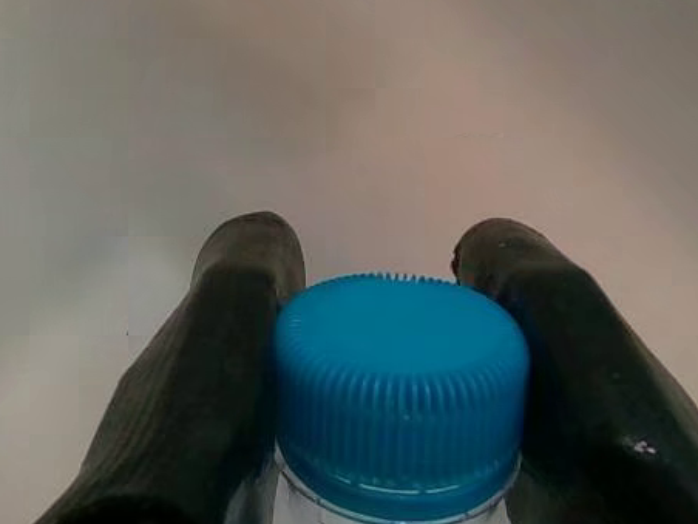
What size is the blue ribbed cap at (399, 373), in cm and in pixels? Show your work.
Actual size ≈ 2.7 cm
Opposite edges: (389, 520), (407, 277)
Apparent size = √((407 - 389)² + (520 - 277)²) = 244 px
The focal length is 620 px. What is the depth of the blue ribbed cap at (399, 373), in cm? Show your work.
Depth = focal length · actual size / apparent size = 620 · 2.7 / 244 = 6.9 cm
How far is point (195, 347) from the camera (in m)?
0.062
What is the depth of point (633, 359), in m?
0.061
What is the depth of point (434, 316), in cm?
7.1
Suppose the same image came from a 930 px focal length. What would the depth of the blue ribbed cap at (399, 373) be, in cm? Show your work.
Depth = focal length · actual size / apparent size = 930 · 2.7 / 244 = 10.3 cm
